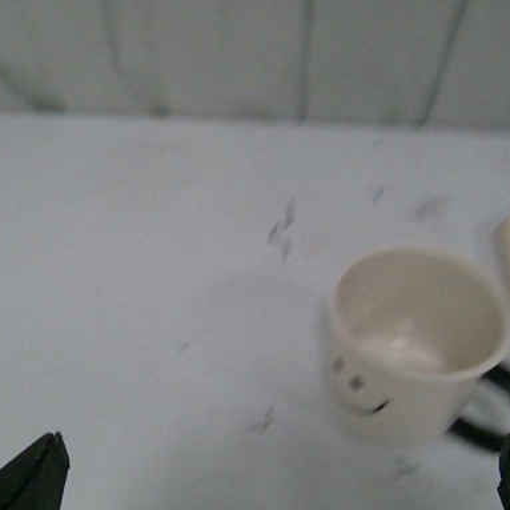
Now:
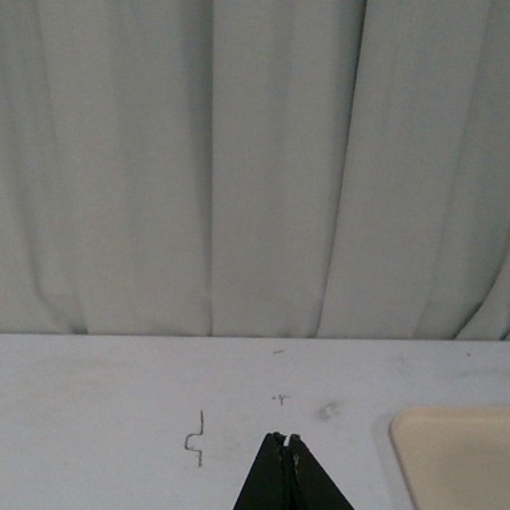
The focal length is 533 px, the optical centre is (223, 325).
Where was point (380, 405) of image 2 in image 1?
[489, 206]
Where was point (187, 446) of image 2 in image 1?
[272, 238]
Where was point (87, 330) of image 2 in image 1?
[169, 111]
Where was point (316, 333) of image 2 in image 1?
[426, 119]
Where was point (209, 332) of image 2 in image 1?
[303, 114]
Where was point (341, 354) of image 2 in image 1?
[451, 148]
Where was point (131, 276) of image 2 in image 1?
[218, 45]
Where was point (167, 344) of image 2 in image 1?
[255, 129]
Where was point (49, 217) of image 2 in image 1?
out of view
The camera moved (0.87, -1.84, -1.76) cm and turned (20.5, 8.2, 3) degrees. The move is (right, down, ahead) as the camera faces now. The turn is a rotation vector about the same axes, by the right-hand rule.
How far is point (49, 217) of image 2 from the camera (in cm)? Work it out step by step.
Same point in image 1: out of view, so can't triangulate
Estimated depth ≈ 52.5 cm
